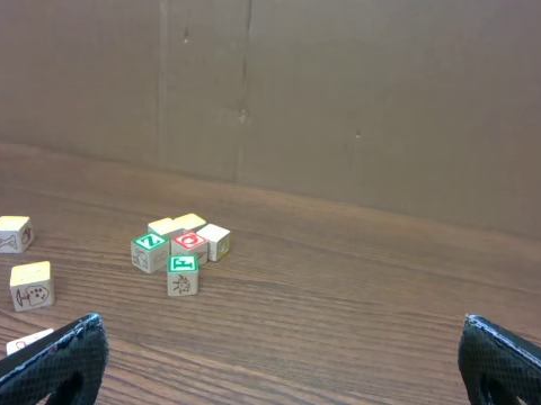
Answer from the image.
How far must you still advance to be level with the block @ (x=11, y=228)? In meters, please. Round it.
0.28 m.

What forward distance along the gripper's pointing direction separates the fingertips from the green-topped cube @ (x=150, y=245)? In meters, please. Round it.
0.27 m.

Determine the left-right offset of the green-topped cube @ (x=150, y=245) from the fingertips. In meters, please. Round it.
Left by 0.15 m.

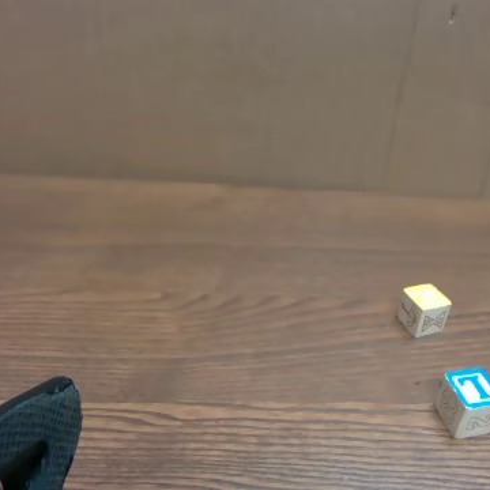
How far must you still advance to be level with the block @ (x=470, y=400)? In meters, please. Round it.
0.14 m.

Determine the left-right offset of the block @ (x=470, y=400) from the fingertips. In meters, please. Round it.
Right by 0.10 m.

